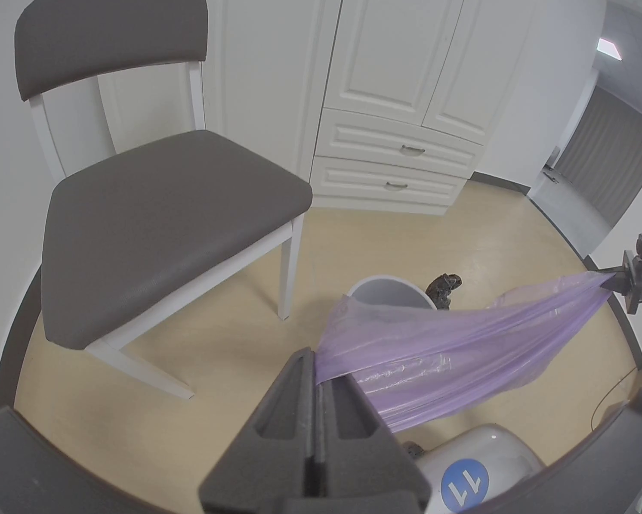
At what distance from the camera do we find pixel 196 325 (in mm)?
574

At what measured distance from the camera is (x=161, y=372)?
0.327 meters

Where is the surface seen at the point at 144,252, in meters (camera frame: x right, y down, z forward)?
(-0.188, -0.002, 0.197)

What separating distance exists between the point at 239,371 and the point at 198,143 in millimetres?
546

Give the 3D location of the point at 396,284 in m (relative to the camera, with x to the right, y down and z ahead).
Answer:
(0.177, 0.065, 0.510)

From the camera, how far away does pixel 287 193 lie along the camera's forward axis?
1.022ft

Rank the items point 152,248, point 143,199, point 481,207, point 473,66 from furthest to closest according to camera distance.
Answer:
point 481,207
point 473,66
point 143,199
point 152,248

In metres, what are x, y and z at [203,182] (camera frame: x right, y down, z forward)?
(-0.174, -0.108, 0.294)

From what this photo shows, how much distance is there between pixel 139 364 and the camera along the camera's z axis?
0.251 m

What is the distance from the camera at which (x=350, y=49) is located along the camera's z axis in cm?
51.0

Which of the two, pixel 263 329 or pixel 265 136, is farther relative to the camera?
pixel 265 136

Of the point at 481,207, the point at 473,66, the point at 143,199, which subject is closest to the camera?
the point at 143,199

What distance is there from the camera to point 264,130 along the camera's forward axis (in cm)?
68.7

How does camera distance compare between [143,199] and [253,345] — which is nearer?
[143,199]

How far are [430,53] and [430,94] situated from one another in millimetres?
153

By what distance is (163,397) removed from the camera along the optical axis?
0.430 metres

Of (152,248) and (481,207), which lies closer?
(152,248)

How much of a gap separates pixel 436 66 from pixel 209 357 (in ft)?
3.804

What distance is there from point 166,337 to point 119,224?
45.1 centimetres

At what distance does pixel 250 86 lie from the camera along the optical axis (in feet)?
1.839

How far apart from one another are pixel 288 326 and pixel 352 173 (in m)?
0.641

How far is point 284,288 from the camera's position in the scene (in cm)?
51.8

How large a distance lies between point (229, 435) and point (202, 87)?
0.971 m
